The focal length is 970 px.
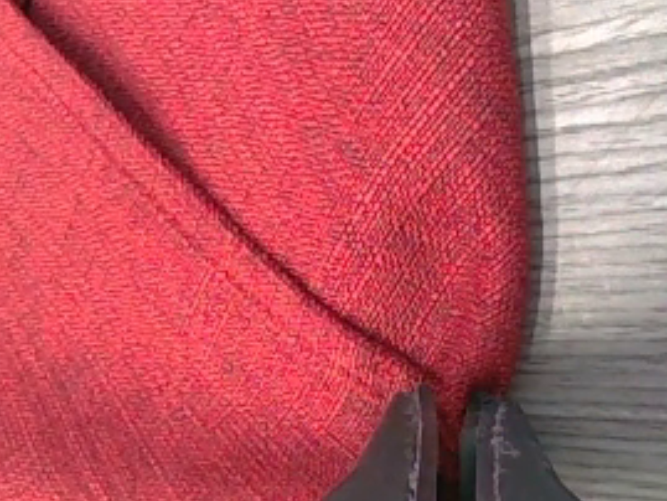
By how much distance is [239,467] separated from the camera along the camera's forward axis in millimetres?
172

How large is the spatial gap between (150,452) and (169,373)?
15 millimetres

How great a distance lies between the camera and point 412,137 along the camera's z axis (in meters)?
0.147

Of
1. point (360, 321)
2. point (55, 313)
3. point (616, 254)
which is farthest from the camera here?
point (55, 313)

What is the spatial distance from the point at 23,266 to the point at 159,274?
3.9 cm

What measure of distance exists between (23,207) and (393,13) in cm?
9.5

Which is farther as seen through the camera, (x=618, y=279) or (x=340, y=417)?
(x=340, y=417)

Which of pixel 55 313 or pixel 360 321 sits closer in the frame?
pixel 360 321

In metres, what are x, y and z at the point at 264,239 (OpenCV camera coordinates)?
(-0.011, -0.002, 0.167)

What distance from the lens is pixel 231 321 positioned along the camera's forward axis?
0.172m

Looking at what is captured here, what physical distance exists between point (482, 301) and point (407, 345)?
0.60 inches

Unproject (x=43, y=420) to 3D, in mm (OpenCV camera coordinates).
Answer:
(-57, 34, 202)

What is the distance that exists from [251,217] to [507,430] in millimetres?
65

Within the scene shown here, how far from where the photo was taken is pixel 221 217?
172 millimetres

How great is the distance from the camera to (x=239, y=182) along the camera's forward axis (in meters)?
0.170

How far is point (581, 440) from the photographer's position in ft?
0.462

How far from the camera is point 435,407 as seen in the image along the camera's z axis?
0.139m

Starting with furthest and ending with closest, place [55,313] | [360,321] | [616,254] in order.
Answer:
[55,313]
[360,321]
[616,254]

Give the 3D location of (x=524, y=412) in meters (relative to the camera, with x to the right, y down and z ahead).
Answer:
(0.027, 0.023, 0.134)

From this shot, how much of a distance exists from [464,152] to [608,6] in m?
0.029

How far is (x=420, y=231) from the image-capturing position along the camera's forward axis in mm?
148

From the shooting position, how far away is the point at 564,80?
13.6 centimetres
